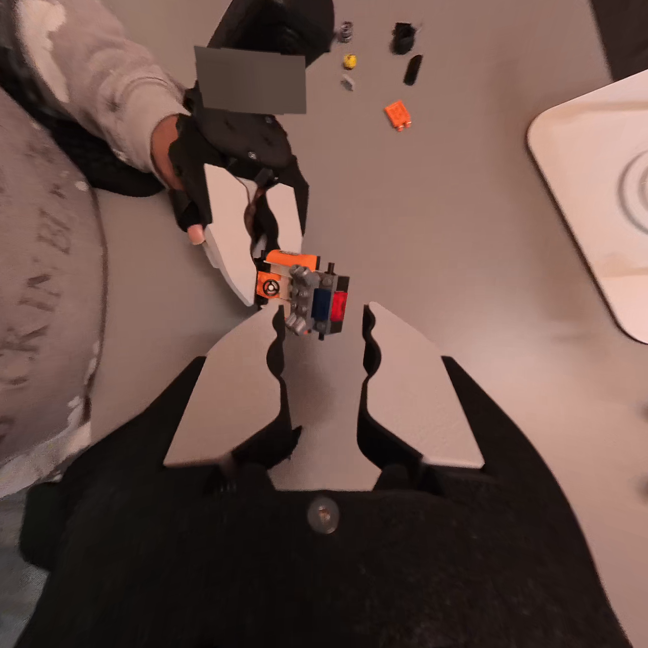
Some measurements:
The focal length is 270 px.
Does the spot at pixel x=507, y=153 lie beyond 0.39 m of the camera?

no

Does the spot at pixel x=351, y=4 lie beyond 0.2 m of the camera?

yes

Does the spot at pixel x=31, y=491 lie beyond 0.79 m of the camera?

no

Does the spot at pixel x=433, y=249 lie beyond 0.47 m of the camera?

no

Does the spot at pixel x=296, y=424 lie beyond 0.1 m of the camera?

yes

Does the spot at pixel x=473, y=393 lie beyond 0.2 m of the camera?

no

